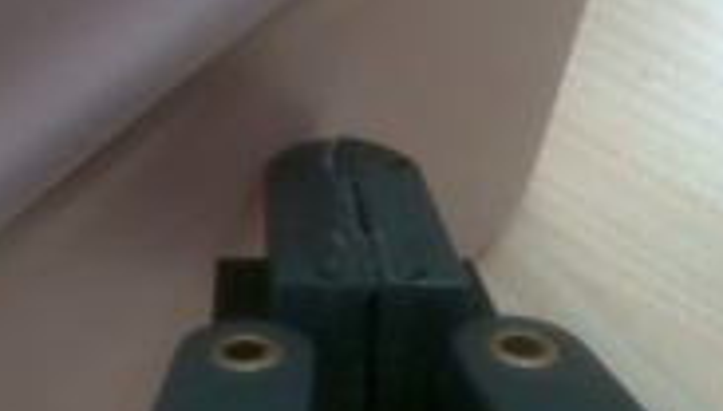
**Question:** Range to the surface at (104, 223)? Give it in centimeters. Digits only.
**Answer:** 8.5

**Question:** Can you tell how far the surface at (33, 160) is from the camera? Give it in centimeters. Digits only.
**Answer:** 6.8

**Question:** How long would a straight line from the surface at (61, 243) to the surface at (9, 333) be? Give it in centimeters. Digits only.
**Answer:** 1.1

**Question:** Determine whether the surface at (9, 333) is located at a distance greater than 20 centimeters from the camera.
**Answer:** No

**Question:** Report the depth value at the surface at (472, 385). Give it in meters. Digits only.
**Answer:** 0.070

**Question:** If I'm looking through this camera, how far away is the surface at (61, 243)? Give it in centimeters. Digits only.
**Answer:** 8.1

